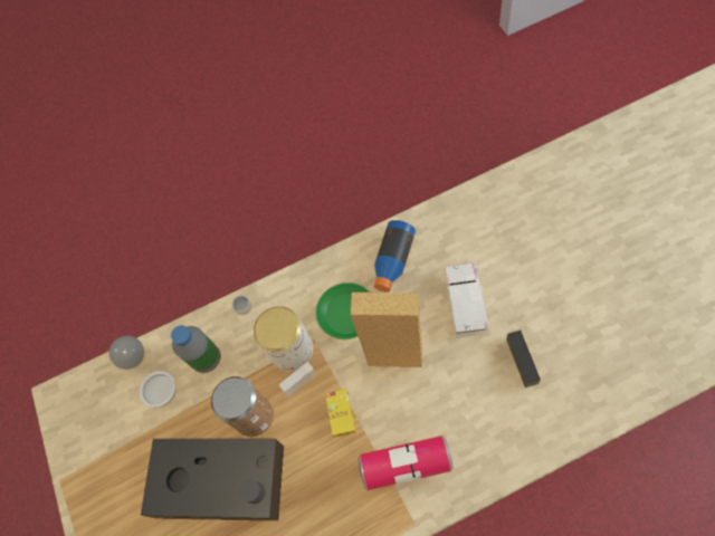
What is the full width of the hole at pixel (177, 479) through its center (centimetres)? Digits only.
3.5
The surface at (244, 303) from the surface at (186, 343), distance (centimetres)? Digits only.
16.2
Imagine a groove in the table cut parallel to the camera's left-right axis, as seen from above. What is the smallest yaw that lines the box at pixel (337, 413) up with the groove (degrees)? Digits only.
79
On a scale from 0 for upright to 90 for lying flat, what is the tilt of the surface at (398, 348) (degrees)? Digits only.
0
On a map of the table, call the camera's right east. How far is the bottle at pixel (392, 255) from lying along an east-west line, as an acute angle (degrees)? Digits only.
72
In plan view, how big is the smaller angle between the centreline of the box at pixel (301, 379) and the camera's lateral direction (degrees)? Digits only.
39
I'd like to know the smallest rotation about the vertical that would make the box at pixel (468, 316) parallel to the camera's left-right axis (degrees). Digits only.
84
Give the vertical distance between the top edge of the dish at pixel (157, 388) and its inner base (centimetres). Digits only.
0.8
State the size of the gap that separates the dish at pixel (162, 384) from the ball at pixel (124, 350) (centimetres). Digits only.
2.4
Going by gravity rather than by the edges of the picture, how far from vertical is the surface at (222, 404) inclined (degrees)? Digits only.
90
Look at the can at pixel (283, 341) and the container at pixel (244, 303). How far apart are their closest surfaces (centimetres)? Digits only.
6.9
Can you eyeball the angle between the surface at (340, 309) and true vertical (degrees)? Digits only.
90
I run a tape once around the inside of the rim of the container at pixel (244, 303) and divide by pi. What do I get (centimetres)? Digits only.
2.7
